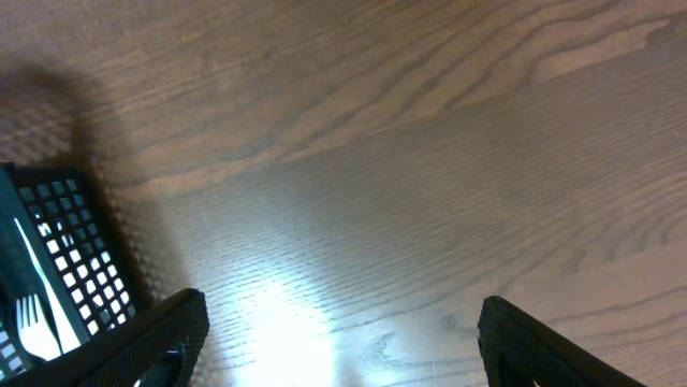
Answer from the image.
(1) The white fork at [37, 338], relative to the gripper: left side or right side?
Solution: left
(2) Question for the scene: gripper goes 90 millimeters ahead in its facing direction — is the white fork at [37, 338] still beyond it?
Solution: yes
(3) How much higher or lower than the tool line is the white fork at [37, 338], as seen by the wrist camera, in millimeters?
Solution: down: 164 millimeters
